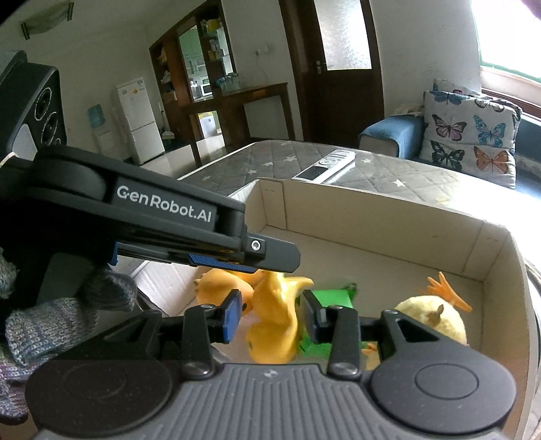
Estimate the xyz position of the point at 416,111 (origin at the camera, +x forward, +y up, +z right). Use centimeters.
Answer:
(126.0, 78.1, 92.5)

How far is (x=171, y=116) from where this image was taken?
3809 millimetres

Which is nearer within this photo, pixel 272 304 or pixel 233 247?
pixel 233 247

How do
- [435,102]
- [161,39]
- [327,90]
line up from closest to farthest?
[435,102] < [327,90] < [161,39]

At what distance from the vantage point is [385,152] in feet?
3.485

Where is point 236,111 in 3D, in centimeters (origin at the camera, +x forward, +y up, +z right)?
(263.5, 141.2, -39.8)

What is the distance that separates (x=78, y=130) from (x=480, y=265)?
15.324ft

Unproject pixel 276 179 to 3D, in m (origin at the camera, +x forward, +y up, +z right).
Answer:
(0.273, 0.060, 0.006)

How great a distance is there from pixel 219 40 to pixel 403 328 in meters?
3.507

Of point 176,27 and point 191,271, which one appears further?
point 176,27

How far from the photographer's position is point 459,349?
5.3 centimetres

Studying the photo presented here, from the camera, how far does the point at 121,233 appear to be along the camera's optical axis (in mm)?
77

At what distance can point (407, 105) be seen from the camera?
4.634 feet

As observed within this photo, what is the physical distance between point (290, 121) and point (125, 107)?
8.973 ft

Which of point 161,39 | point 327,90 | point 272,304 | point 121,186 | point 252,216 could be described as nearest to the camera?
point 121,186

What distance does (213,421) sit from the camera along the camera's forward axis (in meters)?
0.038

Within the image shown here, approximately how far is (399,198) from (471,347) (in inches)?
5.86

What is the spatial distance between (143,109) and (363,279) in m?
4.297

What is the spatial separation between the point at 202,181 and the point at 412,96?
5.561ft

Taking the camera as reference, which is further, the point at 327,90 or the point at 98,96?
the point at 98,96

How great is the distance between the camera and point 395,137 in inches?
39.76

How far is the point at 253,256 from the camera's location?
12.8cm

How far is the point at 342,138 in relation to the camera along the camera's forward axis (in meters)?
2.218
